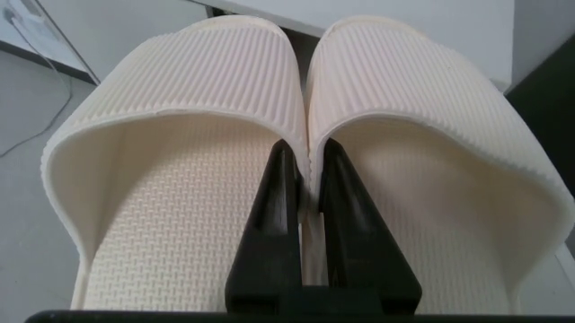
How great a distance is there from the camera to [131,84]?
0.398ft

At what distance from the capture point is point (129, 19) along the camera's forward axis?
0.353 meters

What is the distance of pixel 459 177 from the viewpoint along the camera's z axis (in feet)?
0.426

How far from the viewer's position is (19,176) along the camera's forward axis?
3.581 ft

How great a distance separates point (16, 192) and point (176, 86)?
52.86 inches

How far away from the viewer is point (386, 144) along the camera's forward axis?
14.6 centimetres

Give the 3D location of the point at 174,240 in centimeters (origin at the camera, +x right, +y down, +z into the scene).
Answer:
(-4.9, 3.5, 12.8)

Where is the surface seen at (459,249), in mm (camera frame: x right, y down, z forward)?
(73, 38, 123)

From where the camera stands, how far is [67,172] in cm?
11.4

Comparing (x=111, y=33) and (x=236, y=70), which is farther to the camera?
(x=111, y=33)

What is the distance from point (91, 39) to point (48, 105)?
108.0 cm

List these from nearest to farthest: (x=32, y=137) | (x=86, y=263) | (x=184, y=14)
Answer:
(x=86, y=263) → (x=184, y=14) → (x=32, y=137)

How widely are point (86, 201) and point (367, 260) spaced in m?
0.118

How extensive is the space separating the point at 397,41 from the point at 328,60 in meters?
0.035

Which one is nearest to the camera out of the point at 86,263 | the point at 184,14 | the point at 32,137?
the point at 86,263

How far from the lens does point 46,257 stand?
3.211 feet

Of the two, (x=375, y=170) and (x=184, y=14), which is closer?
(x=375, y=170)

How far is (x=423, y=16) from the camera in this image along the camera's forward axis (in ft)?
0.918

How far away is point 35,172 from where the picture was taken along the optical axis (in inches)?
43.27

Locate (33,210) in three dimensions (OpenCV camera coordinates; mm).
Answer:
(-899, 178, 1041)

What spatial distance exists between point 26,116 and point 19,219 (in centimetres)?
44.3

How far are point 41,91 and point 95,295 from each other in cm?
153.0
